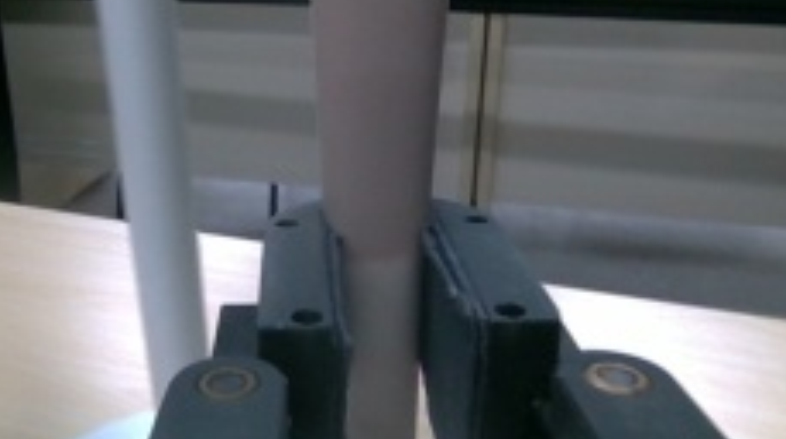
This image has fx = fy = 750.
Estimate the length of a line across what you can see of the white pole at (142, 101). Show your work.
Real span ≈ 1.7 cm
Endpoints: (111, 105), (179, 97)
Span in pixels = sqrt((179 - 111)^2 + (105 - 97)^2) = 68 px
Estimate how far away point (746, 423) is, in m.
0.355
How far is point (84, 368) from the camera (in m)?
0.410
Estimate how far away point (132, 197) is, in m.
0.199
